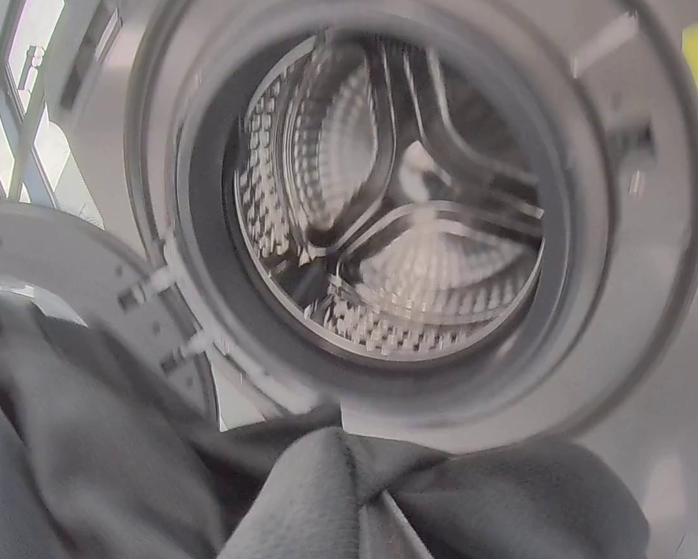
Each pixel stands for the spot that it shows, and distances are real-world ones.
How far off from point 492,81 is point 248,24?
15.7 centimetres

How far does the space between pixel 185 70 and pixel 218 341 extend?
0.888 feet

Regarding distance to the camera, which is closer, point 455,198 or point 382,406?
point 382,406

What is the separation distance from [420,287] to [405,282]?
26mm

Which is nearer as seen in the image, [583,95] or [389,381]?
[583,95]

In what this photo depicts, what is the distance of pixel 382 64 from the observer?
0.422 m

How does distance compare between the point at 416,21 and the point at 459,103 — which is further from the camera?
the point at 459,103

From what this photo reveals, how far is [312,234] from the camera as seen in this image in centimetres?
59.7

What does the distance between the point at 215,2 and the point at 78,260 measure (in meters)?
0.254

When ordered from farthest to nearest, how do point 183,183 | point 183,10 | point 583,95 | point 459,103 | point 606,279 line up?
point 459,103, point 183,183, point 183,10, point 606,279, point 583,95

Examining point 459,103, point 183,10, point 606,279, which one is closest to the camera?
point 606,279

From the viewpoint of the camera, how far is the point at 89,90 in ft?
0.854

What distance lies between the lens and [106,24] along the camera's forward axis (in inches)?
8.34

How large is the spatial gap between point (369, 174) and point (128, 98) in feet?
1.103

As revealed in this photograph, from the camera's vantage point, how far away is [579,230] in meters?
0.157

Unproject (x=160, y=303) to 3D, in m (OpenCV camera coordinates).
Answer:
(-0.189, 0.023, 0.305)

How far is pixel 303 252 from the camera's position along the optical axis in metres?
0.610

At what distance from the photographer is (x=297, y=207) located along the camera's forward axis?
57.7 centimetres

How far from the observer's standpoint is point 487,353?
263 mm

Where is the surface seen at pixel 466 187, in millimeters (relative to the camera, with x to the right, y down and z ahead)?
(162, -127, 441)

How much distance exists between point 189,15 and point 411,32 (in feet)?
0.568

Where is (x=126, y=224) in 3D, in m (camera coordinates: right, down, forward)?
(-0.247, -0.064, 0.326)

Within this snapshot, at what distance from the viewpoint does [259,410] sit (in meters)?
0.378
